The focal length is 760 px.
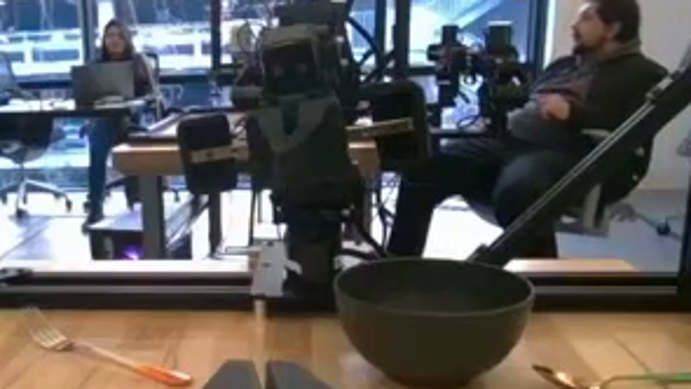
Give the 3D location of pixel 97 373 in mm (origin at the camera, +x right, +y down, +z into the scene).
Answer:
(-210, 151, 610)

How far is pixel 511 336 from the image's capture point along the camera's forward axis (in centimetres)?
60.5

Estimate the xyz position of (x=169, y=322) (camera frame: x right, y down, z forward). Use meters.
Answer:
(-0.176, 0.127, 0.737)

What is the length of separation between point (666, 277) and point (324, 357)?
0.38m

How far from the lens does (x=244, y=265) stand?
0.88 meters

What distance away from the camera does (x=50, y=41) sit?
4.36 meters

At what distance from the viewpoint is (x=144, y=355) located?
65.5 centimetres

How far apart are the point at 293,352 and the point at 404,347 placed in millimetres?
124

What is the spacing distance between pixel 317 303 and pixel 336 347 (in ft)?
0.33

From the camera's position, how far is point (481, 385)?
61.5 centimetres

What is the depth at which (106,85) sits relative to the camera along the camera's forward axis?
12.852 feet

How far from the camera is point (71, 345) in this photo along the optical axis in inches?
26.43

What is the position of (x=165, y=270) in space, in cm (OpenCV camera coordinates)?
(-20.7, 8.7, 85.1)

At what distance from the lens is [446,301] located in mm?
734

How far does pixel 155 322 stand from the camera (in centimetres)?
73.6
